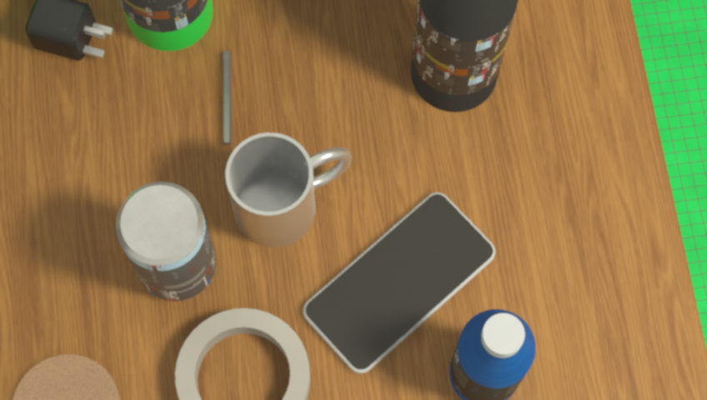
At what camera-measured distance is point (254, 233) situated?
1166 millimetres

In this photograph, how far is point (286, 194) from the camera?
1205 mm

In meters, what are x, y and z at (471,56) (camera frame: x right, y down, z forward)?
(0.092, -0.112, 1.117)

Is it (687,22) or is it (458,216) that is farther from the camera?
(687,22)

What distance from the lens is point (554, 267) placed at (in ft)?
3.908

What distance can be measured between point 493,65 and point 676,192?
1084mm

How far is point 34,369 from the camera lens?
1158mm

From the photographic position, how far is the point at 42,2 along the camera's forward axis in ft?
3.981

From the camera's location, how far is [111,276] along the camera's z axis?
3.893 ft

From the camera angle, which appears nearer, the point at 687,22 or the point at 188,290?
the point at 188,290

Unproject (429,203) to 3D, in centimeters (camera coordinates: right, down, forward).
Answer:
(6.4, 0.3, 119.9)

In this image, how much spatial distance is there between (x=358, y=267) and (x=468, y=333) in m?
0.154

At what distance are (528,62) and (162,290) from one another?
37.5 centimetres

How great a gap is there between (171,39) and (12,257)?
0.747 ft

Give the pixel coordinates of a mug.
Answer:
[277,186]

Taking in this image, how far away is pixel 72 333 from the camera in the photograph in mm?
1172

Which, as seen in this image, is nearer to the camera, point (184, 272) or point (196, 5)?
point (184, 272)

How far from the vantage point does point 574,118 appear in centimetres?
123.1
